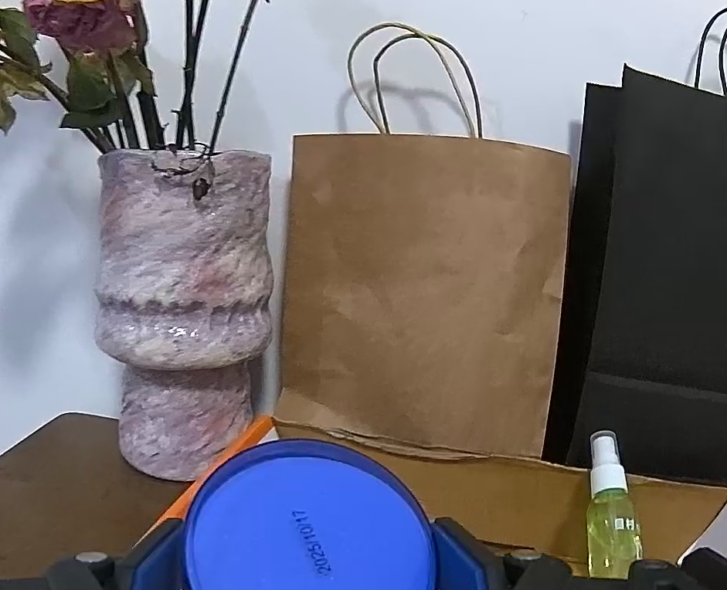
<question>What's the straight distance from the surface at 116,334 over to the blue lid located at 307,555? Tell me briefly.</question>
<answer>About 29.1 cm, straight-line.</answer>
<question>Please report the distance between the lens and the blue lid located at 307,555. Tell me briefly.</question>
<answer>Looks like 12.5 cm.</answer>
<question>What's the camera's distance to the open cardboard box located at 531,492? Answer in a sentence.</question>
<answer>Its depth is about 34.3 cm.</answer>
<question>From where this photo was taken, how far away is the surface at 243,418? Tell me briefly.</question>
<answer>Estimated at 43.2 cm.</answer>
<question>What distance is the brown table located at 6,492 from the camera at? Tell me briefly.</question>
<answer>Roughly 34.7 cm from the viewpoint.</answer>
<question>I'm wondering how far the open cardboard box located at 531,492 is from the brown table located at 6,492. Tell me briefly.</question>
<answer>Straight line: 37.3 cm.</answer>
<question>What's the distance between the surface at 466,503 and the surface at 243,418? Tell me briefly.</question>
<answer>Roughly 18.3 cm.</answer>
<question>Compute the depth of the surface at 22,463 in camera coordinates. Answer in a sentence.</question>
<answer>That's 38.9 cm.</answer>
